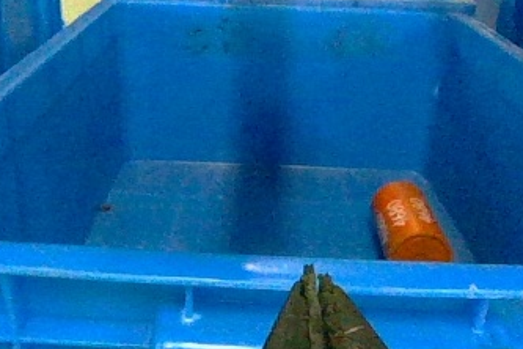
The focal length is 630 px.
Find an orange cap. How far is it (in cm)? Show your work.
Location: (410, 233)
Edge pixels: (378, 236), (435, 217)
Size in pixels = √((435 − 378)² + (236 − 217)²) = 60 px
True size ≈ 4.3 cm
Depth = focal length × true size / size in pixels = 630 × 4.3 / 60 = 45.1 cm
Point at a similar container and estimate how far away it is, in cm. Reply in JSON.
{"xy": [107, 224], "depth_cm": 50.5}
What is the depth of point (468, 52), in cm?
50.8
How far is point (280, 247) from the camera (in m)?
0.481
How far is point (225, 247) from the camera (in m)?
0.479
